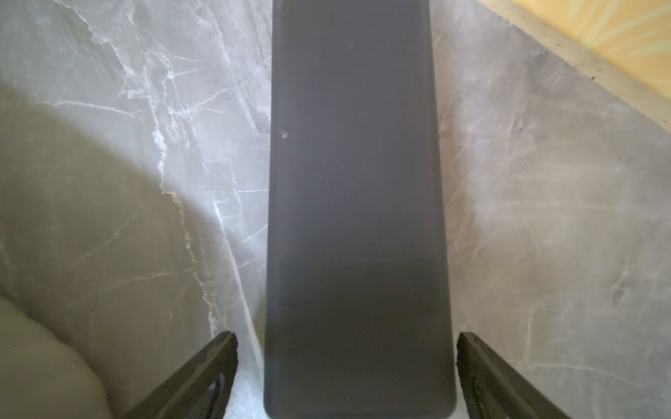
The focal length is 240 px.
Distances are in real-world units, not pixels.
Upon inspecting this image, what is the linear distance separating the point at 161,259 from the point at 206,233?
23 millimetres

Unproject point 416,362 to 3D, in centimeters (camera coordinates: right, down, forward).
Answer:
(2.9, 5.5, 9.2)

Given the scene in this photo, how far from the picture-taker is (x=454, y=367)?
96 mm

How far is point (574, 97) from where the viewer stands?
0.416ft

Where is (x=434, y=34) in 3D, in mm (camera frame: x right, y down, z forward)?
(53, -94, 135)

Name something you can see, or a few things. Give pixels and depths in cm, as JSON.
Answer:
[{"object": "dark pencil case", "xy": [354, 174], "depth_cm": 10.5}, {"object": "table", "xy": [145, 217], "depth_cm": 12.0}]

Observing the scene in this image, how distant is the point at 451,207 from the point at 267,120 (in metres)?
0.11

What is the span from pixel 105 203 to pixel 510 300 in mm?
206

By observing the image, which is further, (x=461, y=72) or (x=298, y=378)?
(x=461, y=72)

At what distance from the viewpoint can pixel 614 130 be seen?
0.12 m

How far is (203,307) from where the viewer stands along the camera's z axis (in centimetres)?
11.1

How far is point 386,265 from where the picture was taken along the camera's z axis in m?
0.10

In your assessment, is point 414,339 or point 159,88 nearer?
point 414,339

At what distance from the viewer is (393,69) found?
114 millimetres

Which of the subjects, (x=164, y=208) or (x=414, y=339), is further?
(x=164, y=208)

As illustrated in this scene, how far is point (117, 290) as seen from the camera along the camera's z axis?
0.11 m

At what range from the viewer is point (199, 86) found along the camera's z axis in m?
0.13

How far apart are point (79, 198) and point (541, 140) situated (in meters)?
0.24
